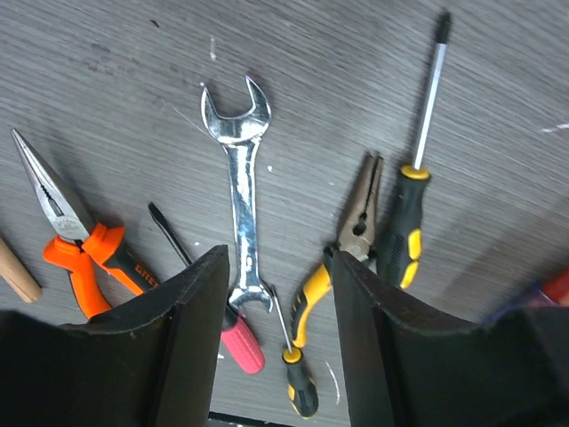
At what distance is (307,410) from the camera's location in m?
0.31

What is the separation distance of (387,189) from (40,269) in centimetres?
23.7

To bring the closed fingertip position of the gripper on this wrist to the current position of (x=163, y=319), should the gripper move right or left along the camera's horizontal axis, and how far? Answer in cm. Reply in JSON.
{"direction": "left", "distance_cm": 2.3}

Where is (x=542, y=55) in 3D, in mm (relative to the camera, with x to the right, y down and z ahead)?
(123, -76, 164)

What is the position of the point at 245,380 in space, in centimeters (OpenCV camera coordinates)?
(-3.7, 15.5, 32.6)

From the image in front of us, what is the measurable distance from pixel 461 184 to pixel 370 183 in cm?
5.8

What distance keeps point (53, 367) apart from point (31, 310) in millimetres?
281

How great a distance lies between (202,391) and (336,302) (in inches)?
2.22

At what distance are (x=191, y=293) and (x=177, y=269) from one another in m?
0.15

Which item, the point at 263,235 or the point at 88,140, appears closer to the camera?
the point at 88,140

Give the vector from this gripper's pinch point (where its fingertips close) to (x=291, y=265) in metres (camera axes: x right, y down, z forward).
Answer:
(0.007, 0.018, 0.091)

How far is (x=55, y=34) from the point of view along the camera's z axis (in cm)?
15.5

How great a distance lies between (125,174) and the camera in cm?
19.7

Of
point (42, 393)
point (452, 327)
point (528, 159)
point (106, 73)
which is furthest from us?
point (528, 159)

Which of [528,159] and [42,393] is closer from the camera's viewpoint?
[42,393]

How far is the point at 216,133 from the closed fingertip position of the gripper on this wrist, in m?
0.08

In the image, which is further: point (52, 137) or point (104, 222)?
point (104, 222)

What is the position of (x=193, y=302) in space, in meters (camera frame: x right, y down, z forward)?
(-0.024, 0.023, 0.090)

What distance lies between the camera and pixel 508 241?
23.2 cm

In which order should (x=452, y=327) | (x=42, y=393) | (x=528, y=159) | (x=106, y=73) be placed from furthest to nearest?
(x=528, y=159) → (x=106, y=73) → (x=452, y=327) → (x=42, y=393)

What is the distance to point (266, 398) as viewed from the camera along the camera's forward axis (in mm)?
346

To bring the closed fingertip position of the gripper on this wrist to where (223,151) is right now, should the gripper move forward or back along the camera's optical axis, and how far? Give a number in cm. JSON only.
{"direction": "forward", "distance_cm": 4.0}

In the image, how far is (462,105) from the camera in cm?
17.7

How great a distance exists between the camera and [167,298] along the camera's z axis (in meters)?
0.09

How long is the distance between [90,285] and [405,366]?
0.733 ft

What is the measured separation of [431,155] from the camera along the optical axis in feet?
0.63

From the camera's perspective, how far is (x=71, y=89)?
0.17 m
